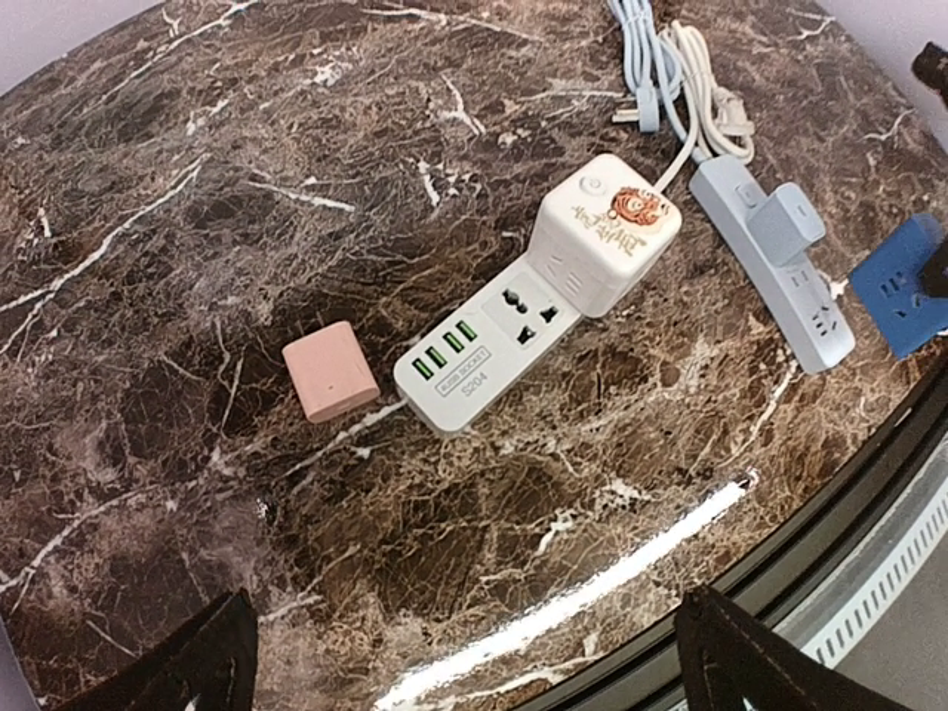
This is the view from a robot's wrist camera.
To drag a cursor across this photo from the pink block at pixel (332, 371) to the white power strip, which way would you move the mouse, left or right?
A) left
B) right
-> B
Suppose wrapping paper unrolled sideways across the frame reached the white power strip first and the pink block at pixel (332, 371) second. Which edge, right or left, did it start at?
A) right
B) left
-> A
